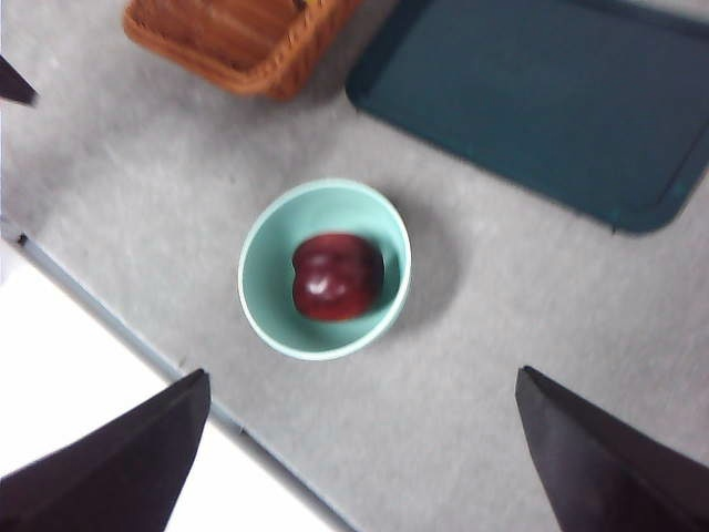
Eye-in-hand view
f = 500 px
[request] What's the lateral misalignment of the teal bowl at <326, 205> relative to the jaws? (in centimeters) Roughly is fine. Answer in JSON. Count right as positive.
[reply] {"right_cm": -3}
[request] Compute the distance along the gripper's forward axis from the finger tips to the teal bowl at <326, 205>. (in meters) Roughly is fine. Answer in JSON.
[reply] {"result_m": 0.24}
